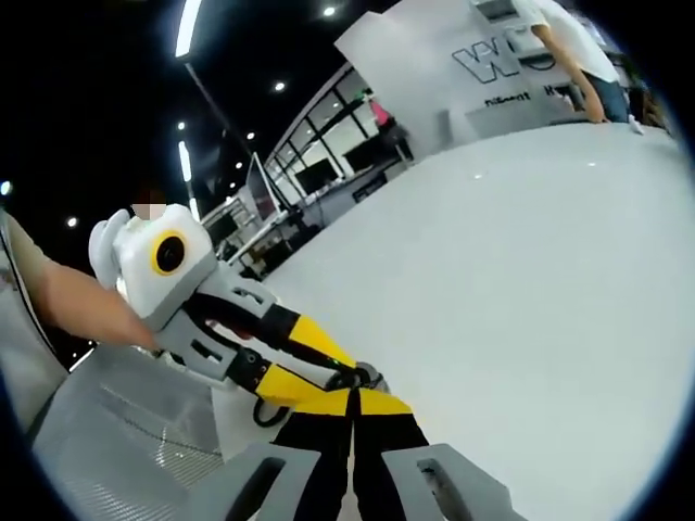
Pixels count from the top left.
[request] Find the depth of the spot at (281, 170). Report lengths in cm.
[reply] About 430.2 cm.
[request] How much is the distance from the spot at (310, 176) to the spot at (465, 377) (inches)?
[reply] About 104.9 in.
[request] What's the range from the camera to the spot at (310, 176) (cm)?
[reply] About 243.7 cm.
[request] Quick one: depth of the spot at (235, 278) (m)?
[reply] About 0.144 m.
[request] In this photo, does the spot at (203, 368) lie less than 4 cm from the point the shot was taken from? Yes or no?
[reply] No.
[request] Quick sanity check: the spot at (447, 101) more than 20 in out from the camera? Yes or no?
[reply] Yes.
